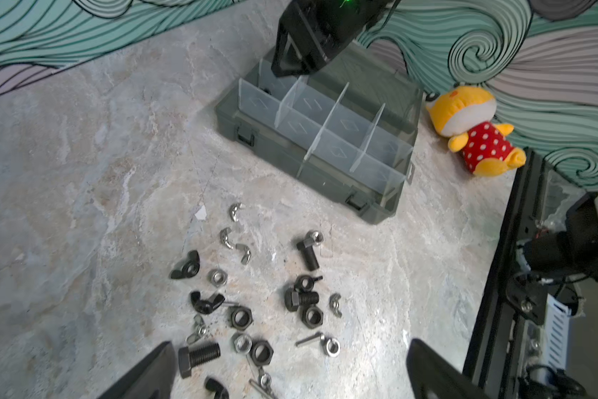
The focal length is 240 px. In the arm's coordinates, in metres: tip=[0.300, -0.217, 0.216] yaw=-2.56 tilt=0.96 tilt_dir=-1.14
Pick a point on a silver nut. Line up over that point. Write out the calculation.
Silver nut: pixel (241, 341)
Spot straight below the gripper: (257, 345)
Offset right in the image ~ -0.017 m
Offset up in the image ~ 0.004 m
Image right, in the arm's axes = (cos(yaw), sin(yaw)) = (cos(-2.56), sin(-2.56)) = (-0.836, -0.549)
Image up, in the arm's axes = (-sin(yaw), cos(yaw)) = (0.549, -0.836)
Move = offset right * image right + offset up * image up = -0.017 * (-0.836, -0.549) + 0.004 * (0.549, -0.836) = (0.016, 0.006) m
New position = tip + move = (0.300, -0.217) + (0.016, 0.006) = (0.316, -0.211) m
Length of the move = sqrt(0.016**2 + 0.006**2) = 0.017 m
Already lined up (within 0.02 m)? 0.017 < 0.02, so yes
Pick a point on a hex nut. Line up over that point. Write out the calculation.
Hex nut: pixel (241, 312)
Spot straight below the gripper: (257, 345)
Offset right in the image ~ -0.020 m
Offset up in the image ~ 0.032 m
Image right, in the arm's axes = (cos(yaw), sin(yaw)) = (cos(-2.56), sin(-2.56)) = (-0.836, -0.549)
Image up, in the arm's axes = (-sin(yaw), cos(yaw)) = (0.549, -0.836)
Move = offset right * image right + offset up * image up = -0.020 * (-0.836, -0.549) + 0.032 * (0.549, -0.836) = (0.034, -0.016) m
New position = tip + move = (0.300, -0.217) + (0.034, -0.016) = (0.334, -0.233) m
Length of the move = sqrt(0.034**2 + (-0.016)**2) = 0.038 m
Already lined up (within 0.02 m)? 0.038 >= 0.02, so no
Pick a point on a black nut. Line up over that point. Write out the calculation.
Black nut: pixel (262, 351)
Spot straight below the gripper: (257, 345)
Offset right in the image ~ 0.008 m
Offset up in the image ~ -0.006 m
Image right, in the arm's axes = (cos(yaw), sin(yaw)) = (cos(-2.56), sin(-2.56)) = (-0.836, -0.549)
Image up, in the arm's axes = (-sin(yaw), cos(yaw)) = (0.549, -0.836)
Move = offset right * image right + offset up * image up = 0.008 * (-0.836, -0.549) + (-0.006) * (0.549, -0.836) = (-0.010, 0.001) m
New position = tip + move = (0.300, -0.217) + (-0.010, 0.001) = (0.290, -0.216) m
Length of the move = sqrt((-0.010)**2 + 0.001**2) = 0.010 m
Already lined up (within 0.02 m)? 0.010 < 0.02, so yes
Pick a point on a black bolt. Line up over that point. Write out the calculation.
Black bolt: pixel (298, 299)
Spot straight below the gripper: (257, 345)
Offset right in the image ~ 0.046 m
Offset up in the image ~ 0.045 m
Image right, in the arm's axes = (cos(yaw), sin(yaw)) = (cos(-2.56), sin(-2.56)) = (-0.836, -0.549)
Image up, in the arm's axes = (-sin(yaw), cos(yaw)) = (0.549, -0.836)
Move = offset right * image right + offset up * image up = 0.046 * (-0.836, -0.549) + 0.045 * (0.549, -0.836) = (-0.014, -0.063) m
New position = tip + move = (0.300, -0.217) + (-0.014, -0.063) = (0.286, -0.280) m
Length of the move = sqrt((-0.014)**2 + (-0.063)**2) = 0.065 m
Already lined up (within 0.02 m)? 0.065 >= 0.02, so no
